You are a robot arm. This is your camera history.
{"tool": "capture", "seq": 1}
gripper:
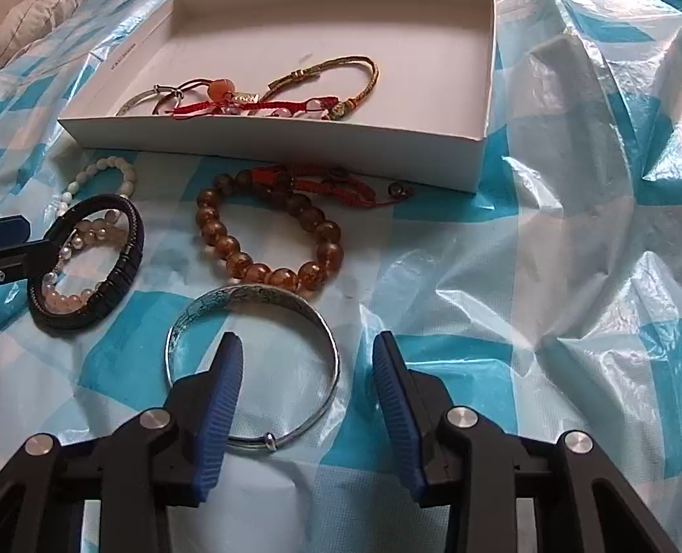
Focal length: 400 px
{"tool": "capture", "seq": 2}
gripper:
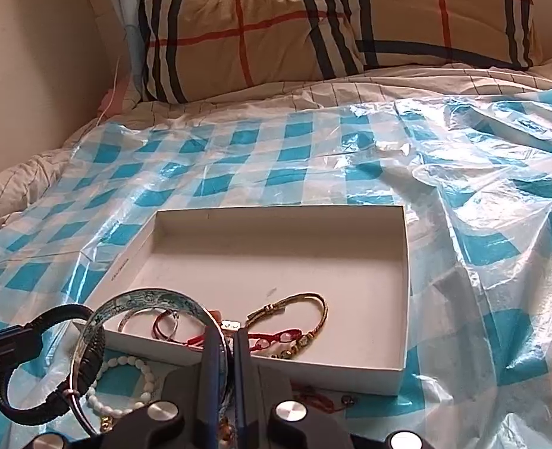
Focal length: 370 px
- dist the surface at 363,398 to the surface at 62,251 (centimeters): 42.1
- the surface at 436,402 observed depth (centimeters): 20.9
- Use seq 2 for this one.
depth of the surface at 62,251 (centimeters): 44.1
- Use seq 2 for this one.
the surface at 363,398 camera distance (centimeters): 23.2
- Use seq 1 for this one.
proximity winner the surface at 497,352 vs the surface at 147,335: surface at 497,352
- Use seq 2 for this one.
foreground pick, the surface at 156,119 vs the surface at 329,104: surface at 329,104
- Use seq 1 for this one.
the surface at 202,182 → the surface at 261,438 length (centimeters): 14.4
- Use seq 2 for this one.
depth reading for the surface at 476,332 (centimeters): 22.3
